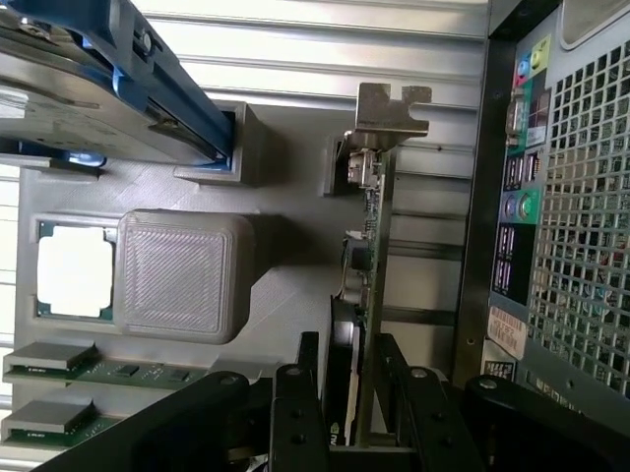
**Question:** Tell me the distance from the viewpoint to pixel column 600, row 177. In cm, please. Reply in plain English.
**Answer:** The z-distance from the camera to pixel column 600, row 177 is 13.3 cm.

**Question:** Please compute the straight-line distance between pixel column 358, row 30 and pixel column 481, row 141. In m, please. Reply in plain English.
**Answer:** The 3D distance between pixel column 358, row 30 and pixel column 481, row 141 comes to 0.095 m.

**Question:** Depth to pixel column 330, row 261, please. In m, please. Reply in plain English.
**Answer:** Along the camera's viewing axis, pixel column 330, row 261 is 0.225 m out.

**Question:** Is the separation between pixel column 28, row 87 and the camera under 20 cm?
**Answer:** yes

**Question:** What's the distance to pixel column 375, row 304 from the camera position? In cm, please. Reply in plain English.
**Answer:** Pixel column 375, row 304 sits 14.7 cm from the camera.

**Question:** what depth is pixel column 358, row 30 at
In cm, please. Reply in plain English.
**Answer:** The distance from the camera to pixel column 358, row 30 is 22.3 cm.

